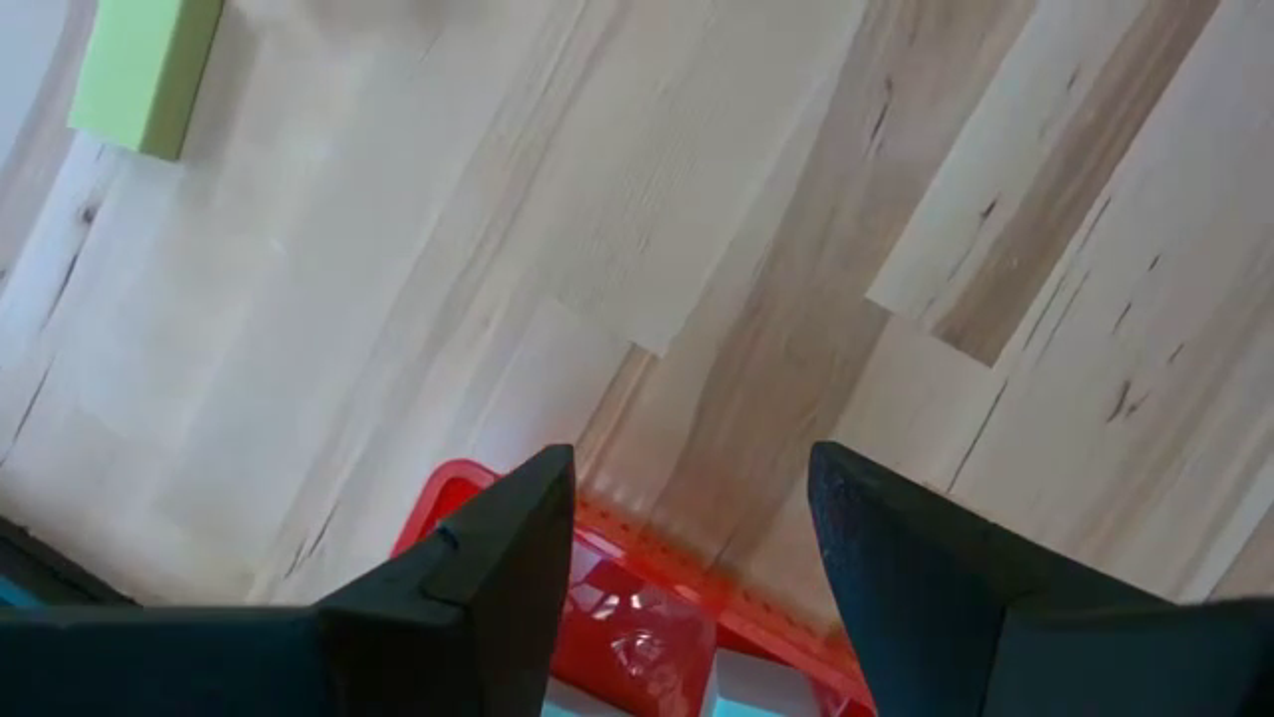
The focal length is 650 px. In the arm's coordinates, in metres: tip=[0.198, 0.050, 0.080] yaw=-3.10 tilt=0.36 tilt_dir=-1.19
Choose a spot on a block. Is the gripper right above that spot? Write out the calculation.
Block: at (152, 32)
Going straight down, the gripper lands at: (711, 420)
Offset right in the picture ≈ -0.183 m
Offset up in the picture ≈ 0.128 m
Picture right, in the arm's axes = (cos(yaw), sin(yaw)) = (cos(-3.10), sin(-3.10)) = (-0.999, -0.042)
Picture up, in the arm's axes = (-sin(yaw), cos(yaw)) = (0.042, -0.999)
Move = offset right × picture right + offset up × picture up = -0.183 × (-0.999, -0.042) + 0.128 × (0.042, -0.999) = (0.188, -0.120) m
New position = tip + move = (0.198, 0.050) + (0.188, -0.120) = (0.386, -0.070) m
Distance to move = √(0.188² + (-0.120)²) = 0.223 m
Lined up (within 0.02 m)? 0.223 ≥ 0.02, so no
